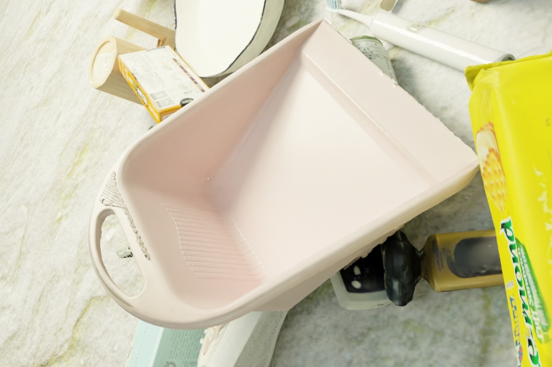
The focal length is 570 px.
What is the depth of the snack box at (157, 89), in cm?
72.0
